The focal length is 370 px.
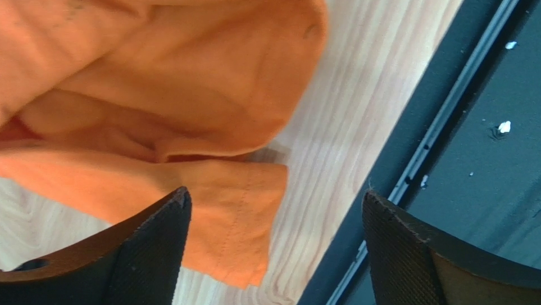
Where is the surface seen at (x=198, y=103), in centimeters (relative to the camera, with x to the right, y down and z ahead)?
(-3.1, -2.1, 15.7)

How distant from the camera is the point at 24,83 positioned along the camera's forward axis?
0.127 m

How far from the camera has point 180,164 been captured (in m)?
0.157

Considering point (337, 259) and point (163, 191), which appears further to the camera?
point (337, 259)

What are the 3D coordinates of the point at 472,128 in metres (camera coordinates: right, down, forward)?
(0.092, -0.011, 0.164)

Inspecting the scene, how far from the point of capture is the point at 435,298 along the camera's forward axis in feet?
0.256

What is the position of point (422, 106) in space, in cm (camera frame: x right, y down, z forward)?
(6.9, -2.1, 16.3)

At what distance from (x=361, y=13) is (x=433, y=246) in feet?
0.310

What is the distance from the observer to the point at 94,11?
0.125 m

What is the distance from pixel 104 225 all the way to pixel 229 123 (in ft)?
0.353

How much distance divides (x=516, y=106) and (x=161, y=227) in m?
0.154

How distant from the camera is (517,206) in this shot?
18.4 cm

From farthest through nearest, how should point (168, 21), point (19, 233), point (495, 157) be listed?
1. point (19, 233)
2. point (495, 157)
3. point (168, 21)

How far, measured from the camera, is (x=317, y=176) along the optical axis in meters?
0.185

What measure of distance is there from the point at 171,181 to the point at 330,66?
0.083 metres

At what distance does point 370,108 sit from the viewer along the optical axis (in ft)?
0.536

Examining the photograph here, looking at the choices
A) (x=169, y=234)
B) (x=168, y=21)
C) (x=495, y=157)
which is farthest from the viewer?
(x=495, y=157)

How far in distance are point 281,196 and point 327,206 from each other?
3.4cm

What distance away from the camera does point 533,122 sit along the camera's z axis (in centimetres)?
16.0

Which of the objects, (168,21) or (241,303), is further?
(241,303)

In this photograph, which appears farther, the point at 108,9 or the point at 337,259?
the point at 337,259

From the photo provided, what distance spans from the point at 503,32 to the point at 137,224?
0.153 meters

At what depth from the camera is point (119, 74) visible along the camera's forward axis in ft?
0.494
